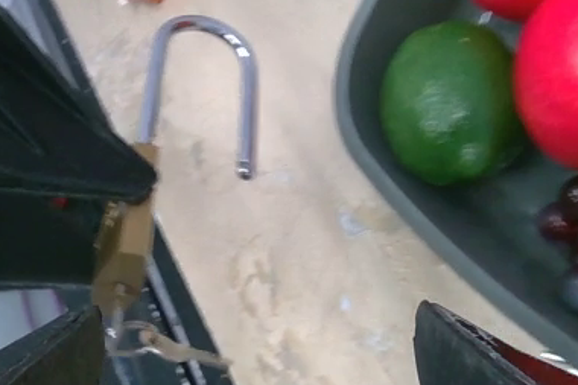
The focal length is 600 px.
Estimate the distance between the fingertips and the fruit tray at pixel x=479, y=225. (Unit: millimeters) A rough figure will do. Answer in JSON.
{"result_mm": 163}
